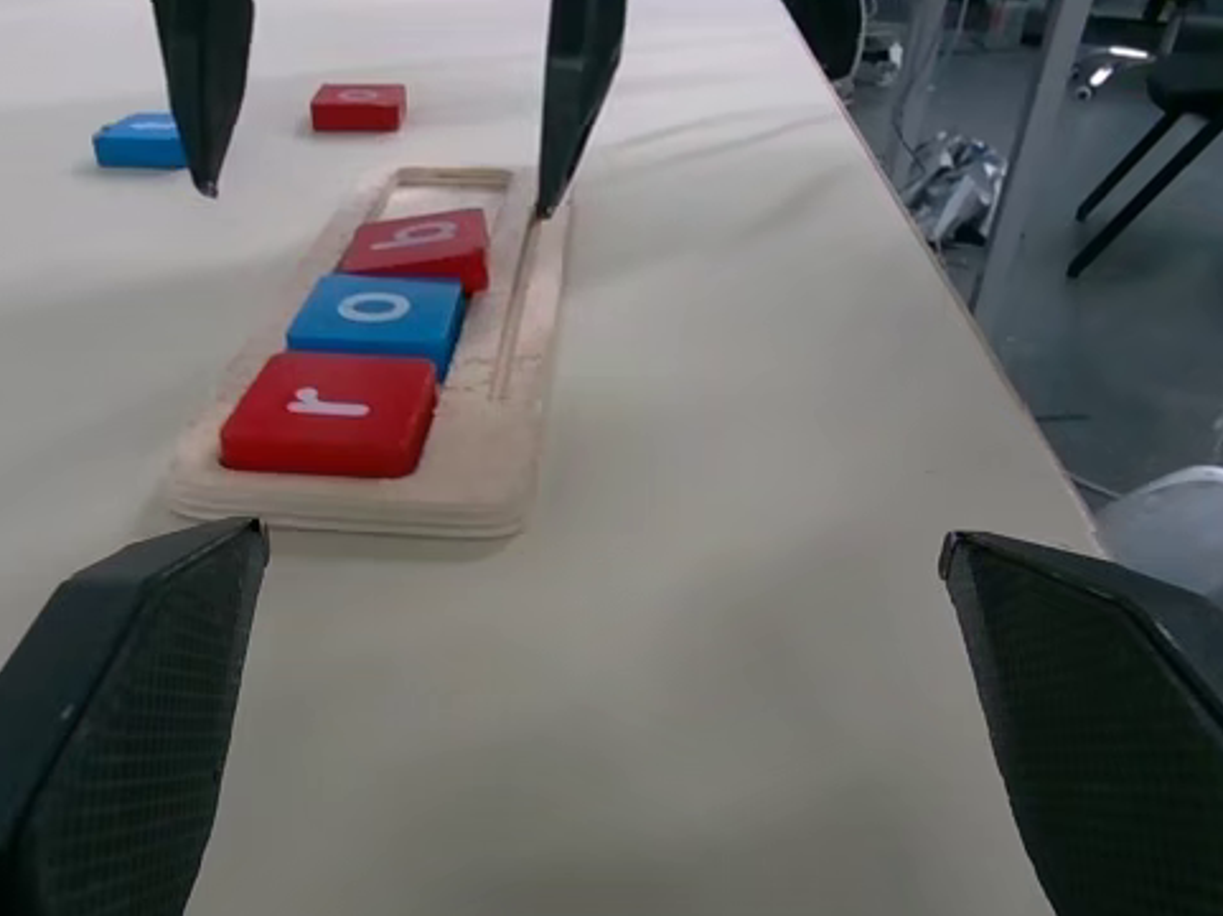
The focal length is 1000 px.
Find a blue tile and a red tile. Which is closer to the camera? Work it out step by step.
Blue tile: at (143, 141), depth ≈ 28.8 cm
Red tile: at (359, 110), depth ≈ 32.2 cm
Compare the depths: 28.8 < 32.2
Closer to the camera: blue tile
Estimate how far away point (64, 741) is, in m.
0.060
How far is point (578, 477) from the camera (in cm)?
16.5
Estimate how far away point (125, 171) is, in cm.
28.9
